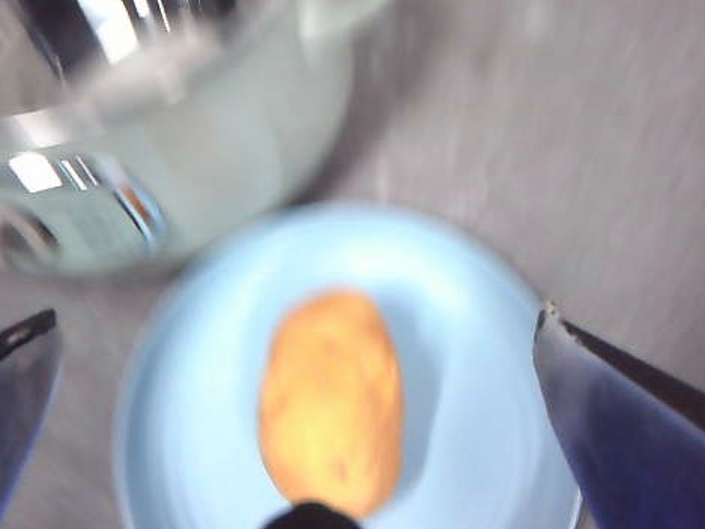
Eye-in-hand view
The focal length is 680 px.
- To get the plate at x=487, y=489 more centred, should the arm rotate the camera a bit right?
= yes
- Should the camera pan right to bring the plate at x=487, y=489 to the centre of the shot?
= yes
